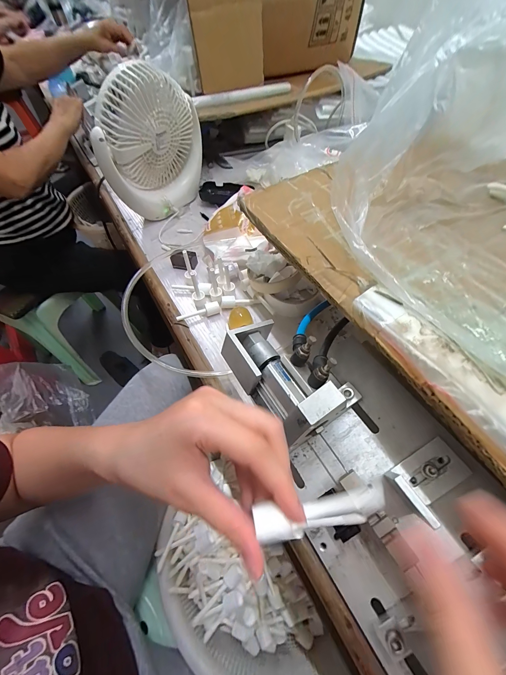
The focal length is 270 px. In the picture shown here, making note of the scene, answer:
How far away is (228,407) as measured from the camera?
16.6cm

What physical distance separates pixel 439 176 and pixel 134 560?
2.005 feet

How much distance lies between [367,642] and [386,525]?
0.313 feet

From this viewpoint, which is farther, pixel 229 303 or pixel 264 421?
pixel 229 303

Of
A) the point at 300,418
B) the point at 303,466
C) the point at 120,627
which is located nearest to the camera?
the point at 300,418

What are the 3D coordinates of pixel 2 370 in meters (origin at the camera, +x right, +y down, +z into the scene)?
(-0.608, 0.081, 0.658)

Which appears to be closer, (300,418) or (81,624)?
(300,418)

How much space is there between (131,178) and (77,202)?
638mm

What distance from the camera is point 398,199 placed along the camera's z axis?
307 mm

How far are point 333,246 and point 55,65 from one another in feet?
3.23

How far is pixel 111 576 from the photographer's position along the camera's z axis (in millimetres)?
335

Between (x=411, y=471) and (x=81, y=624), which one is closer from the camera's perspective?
(x=411, y=471)

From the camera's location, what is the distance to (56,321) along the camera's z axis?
866 millimetres

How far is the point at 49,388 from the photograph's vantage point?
647mm

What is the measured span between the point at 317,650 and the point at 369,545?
310 mm

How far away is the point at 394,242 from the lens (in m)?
0.28

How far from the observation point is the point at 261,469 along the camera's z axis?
149 mm

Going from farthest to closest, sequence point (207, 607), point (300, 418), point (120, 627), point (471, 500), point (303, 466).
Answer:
point (207, 607) → point (120, 627) → point (303, 466) → point (300, 418) → point (471, 500)

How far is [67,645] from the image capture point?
0.21 metres

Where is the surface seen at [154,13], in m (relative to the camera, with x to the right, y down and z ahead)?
(-0.201, -0.663, 0.556)

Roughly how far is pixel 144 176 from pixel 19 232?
0.42 metres

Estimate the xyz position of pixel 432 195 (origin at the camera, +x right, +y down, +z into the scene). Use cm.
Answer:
(20.6, -16.3, 31.2)

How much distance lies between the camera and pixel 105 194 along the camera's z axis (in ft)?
1.93
